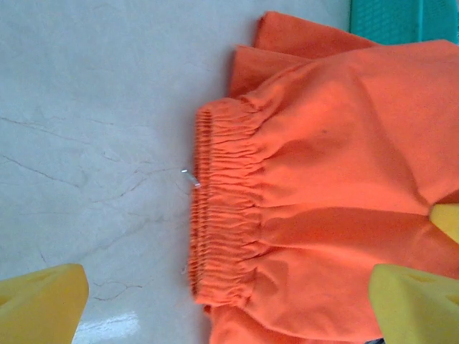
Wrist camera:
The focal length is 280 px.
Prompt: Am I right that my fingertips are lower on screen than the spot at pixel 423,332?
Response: no

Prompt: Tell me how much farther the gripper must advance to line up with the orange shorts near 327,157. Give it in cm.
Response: 13

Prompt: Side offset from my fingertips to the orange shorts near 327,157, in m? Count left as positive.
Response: -0.08

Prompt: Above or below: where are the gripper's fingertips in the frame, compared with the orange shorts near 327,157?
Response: below

